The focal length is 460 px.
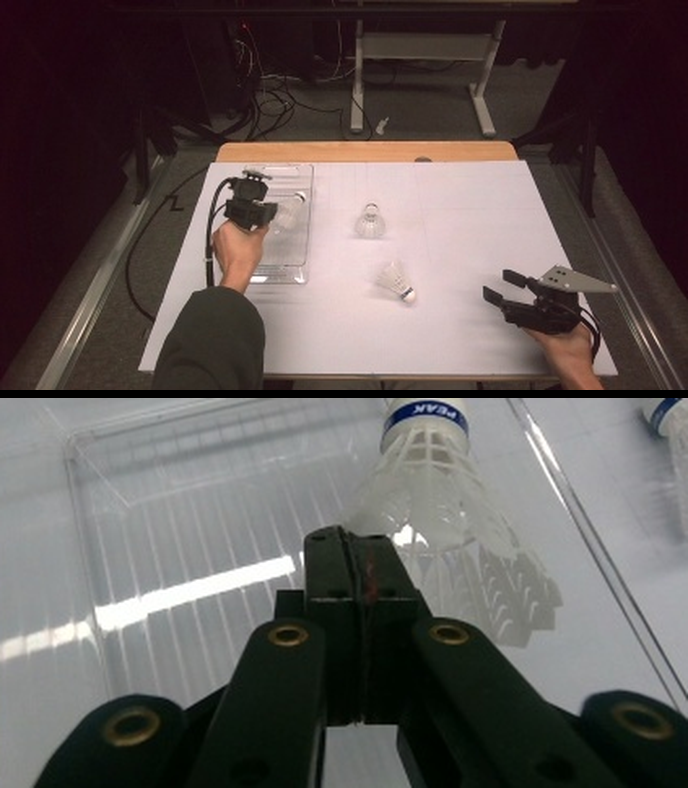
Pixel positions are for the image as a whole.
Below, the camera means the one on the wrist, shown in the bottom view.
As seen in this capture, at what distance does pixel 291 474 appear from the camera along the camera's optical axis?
208 millimetres

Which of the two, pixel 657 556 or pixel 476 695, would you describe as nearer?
pixel 476 695

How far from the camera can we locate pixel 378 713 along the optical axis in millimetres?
91

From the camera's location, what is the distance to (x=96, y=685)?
171 millimetres

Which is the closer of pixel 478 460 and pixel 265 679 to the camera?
pixel 265 679

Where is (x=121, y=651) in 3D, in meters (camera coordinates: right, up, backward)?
(-0.088, -0.023, -0.176)

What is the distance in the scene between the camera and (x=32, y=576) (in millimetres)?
181

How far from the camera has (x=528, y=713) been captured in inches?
2.49

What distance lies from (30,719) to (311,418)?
17.6 centimetres

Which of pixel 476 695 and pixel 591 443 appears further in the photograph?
pixel 591 443

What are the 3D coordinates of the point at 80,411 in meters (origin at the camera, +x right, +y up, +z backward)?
(-0.124, 0.086, -0.208)

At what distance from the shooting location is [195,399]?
21.6 cm

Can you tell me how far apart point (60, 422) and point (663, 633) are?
28.6 centimetres

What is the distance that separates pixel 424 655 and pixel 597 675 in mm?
151

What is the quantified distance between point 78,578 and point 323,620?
143 mm

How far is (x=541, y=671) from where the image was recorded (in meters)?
0.19

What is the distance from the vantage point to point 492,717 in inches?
2.44
